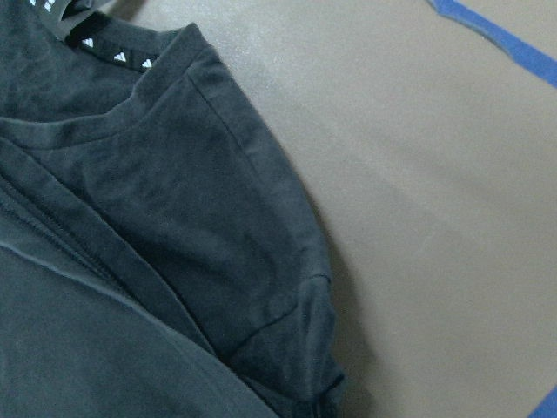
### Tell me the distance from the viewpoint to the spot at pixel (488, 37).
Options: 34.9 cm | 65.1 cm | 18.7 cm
18.7 cm

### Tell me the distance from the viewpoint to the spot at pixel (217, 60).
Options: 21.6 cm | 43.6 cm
21.6 cm

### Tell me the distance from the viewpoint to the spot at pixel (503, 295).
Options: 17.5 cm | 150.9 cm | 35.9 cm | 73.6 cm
17.5 cm

